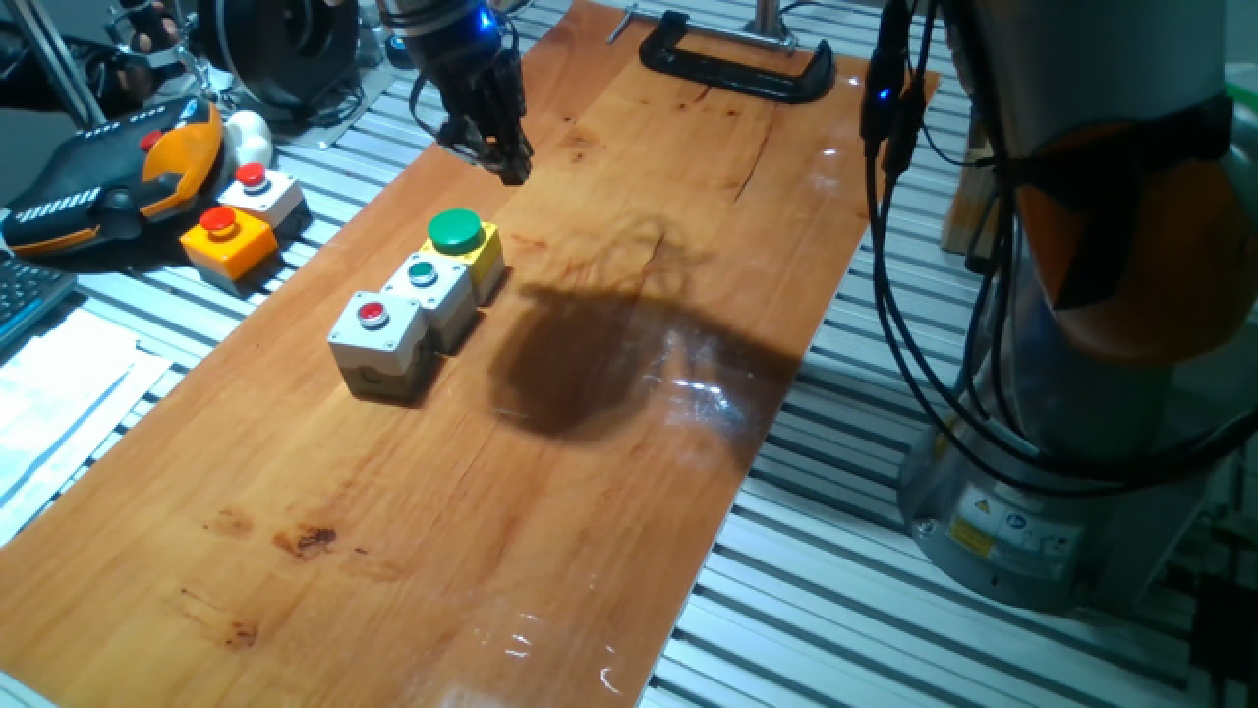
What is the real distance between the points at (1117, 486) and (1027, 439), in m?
0.073
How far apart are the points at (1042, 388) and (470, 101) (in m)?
0.504
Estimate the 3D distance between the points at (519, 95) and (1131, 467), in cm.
58.4
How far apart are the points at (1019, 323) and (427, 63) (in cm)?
50.5
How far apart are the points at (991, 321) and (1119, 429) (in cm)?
12.2
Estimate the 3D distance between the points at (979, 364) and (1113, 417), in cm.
10.1
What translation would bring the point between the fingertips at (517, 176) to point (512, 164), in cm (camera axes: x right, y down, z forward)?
-0.2, -0.5, -2.8
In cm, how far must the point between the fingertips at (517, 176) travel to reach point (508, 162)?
3.1
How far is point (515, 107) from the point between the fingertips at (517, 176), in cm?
6.3
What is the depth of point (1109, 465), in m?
0.652
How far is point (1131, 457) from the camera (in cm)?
65.0
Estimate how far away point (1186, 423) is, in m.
0.664
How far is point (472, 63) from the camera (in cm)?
72.6
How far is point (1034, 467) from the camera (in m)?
0.672
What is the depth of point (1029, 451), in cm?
66.9
